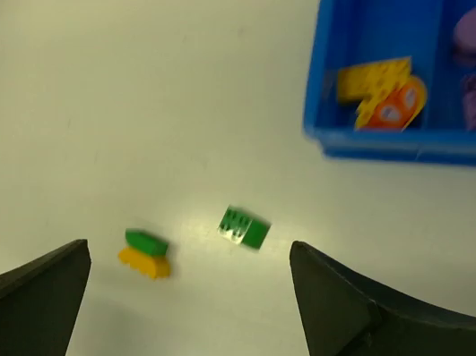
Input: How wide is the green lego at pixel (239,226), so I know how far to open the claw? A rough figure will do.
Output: 34 mm
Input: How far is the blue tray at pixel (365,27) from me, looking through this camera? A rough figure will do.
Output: 365 mm
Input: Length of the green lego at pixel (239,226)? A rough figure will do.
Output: 51 mm
